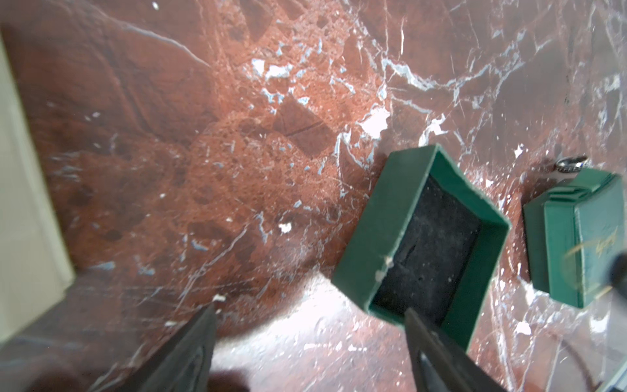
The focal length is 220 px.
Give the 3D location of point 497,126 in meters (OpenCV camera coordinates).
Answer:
(0.152, -0.052, 0.180)

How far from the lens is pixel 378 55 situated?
13.0 cm

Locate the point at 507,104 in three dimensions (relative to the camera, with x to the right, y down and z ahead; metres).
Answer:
(0.165, -0.071, 0.185)

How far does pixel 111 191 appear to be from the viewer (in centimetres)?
8.4

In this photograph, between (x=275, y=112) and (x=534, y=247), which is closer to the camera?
(x=275, y=112)

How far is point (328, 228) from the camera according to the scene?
0.121 meters

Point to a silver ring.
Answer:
(571, 163)

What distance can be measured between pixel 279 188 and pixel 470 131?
15.4cm

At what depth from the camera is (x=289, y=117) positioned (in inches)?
4.34

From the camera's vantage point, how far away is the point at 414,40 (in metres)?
0.141

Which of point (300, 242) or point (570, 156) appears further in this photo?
point (570, 156)

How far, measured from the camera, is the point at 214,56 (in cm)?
9.6

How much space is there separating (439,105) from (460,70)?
33 millimetres

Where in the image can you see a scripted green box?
(576, 237)

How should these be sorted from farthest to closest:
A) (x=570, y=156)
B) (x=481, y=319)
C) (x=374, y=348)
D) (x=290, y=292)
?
(x=570, y=156) > (x=481, y=319) > (x=374, y=348) > (x=290, y=292)

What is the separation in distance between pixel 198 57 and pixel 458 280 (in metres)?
0.181

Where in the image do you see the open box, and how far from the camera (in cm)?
(421, 237), 12.5 cm

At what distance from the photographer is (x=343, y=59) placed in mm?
121

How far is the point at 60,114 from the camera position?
3.04 inches

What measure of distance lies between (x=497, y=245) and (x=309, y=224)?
0.379 ft
